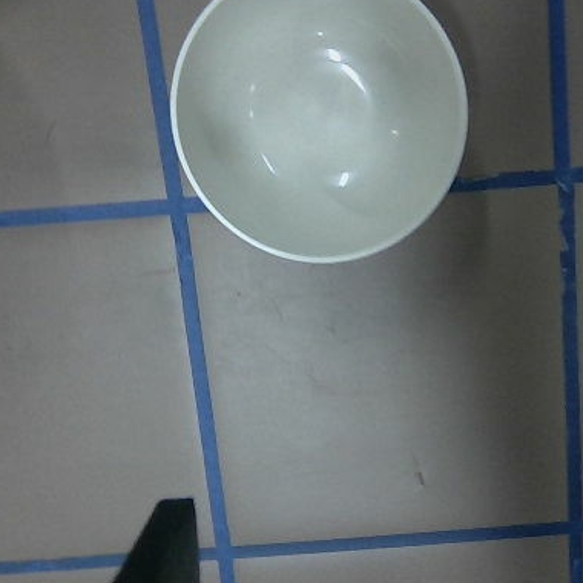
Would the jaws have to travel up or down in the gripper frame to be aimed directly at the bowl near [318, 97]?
It's up in the gripper's frame.
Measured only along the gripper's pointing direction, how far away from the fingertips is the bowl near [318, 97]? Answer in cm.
Roughly 28.4 centimetres.
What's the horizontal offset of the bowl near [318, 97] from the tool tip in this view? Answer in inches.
1.5 inches left or so.
